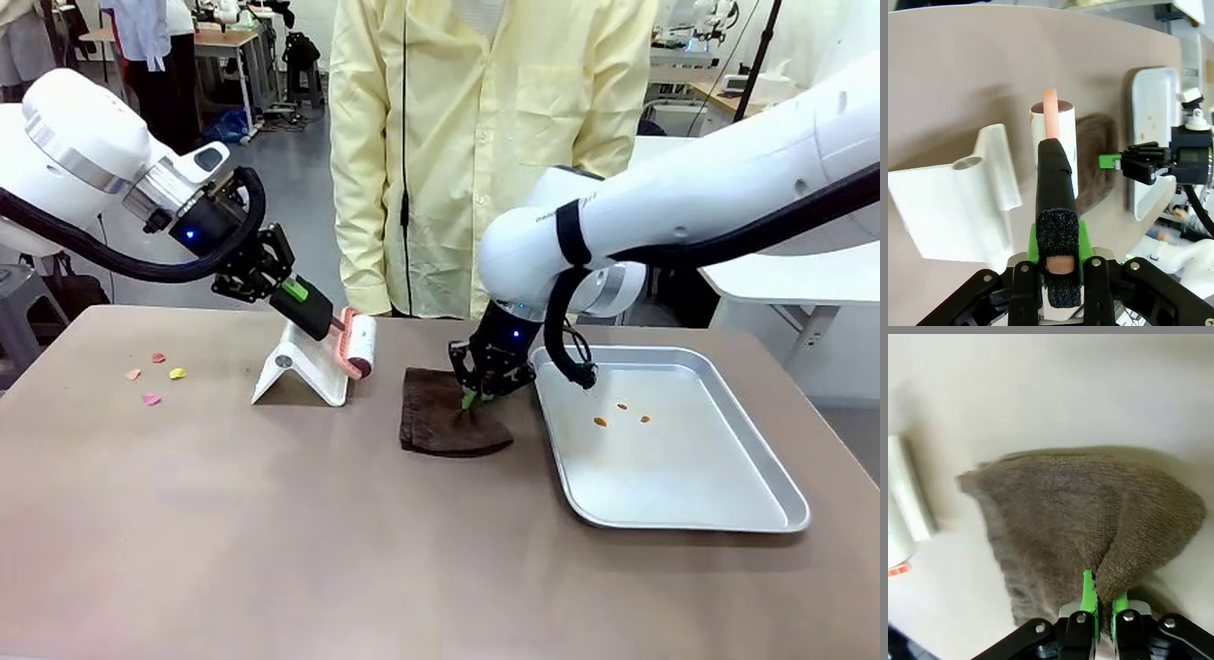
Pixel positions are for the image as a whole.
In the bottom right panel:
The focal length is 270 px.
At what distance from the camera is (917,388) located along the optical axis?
0.19 meters

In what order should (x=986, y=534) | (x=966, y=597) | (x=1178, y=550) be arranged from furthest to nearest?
1. (x=966, y=597)
2. (x=986, y=534)
3. (x=1178, y=550)

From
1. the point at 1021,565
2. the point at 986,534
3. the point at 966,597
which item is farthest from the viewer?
the point at 966,597

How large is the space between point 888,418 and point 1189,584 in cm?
29.0

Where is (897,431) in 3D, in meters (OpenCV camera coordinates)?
(-0.146, -0.065, 0.225)

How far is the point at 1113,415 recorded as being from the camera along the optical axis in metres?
0.13

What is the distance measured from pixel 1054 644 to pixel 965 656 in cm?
37.9

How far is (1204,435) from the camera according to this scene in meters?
0.11

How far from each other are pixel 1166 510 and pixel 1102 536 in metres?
0.04

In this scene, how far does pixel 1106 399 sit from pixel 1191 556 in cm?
10.0

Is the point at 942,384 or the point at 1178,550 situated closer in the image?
the point at 1178,550

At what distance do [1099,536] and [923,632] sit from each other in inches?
18.50

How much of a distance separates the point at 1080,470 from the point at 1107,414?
0.03 metres

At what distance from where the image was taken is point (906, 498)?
0.732ft

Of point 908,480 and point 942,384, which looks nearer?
point 942,384

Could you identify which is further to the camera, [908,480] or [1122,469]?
[908,480]

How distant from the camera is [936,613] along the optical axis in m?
0.35

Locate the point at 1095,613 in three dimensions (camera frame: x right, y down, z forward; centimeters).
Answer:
(1.9, 5.0, 10.8)

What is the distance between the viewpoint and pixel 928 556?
0.29m

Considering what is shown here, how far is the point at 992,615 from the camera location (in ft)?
0.88

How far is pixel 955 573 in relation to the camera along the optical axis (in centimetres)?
26.9

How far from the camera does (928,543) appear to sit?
0.898 feet

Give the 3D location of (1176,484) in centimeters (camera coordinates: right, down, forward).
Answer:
(6.0, -0.7, 12.0)
